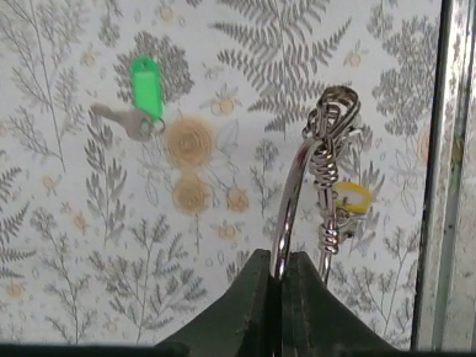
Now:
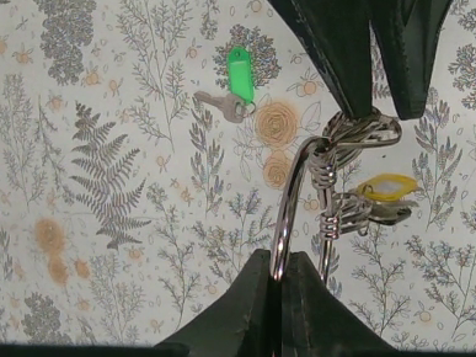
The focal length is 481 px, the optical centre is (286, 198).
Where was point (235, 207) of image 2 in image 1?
[140, 235]
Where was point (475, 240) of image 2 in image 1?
[396, 266]
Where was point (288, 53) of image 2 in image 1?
[202, 67]
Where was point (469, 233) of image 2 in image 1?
[391, 258]
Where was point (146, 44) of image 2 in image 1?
[31, 47]
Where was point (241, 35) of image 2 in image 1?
[148, 43]
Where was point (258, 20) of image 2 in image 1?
[168, 28]
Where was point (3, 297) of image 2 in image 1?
out of view
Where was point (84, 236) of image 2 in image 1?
out of view
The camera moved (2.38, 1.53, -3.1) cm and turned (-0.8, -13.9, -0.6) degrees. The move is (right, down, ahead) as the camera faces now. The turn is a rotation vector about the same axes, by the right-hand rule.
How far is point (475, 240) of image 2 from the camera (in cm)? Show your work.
Same point in image 1: (396, 266)
Lens distortion: small
Without the rotation = (396, 266) rotated by (0.8, 13.9, 0.6) degrees = (528, 267)
Disparity in x = 528 - 475 = 53 px
Pixels from centre = 528 - 286 = 242 px
Depth = (focal length * move right - pixels from centre * move ahead) / disparity = (481 * 2.38 - 242 * (-3.1)) / 53 = (1144.78 - (-750.2)) / 53 = 1894.98 / 53 = 35.8 cm
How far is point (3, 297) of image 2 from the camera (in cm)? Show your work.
Same point in image 1: out of view, so can't triangulate
Estimated depth ≈ 59.8 cm
